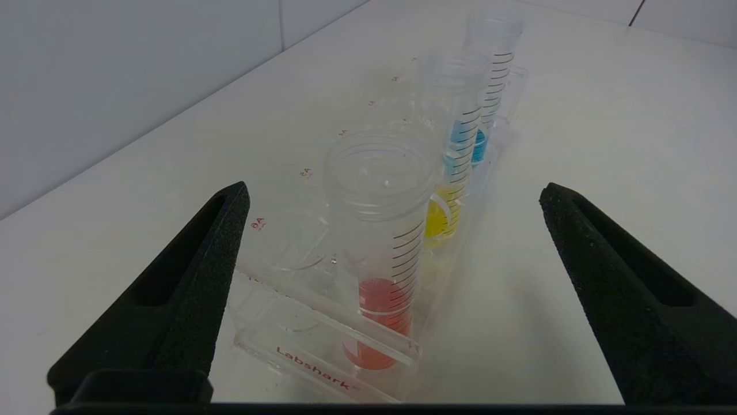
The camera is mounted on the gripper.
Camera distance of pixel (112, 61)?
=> 258 millimeters
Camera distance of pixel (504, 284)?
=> 229 millimeters
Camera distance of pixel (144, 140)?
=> 297 millimeters
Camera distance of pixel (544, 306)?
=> 220 millimeters
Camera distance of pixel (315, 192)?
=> 272 millimeters
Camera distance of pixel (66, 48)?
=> 229 millimeters
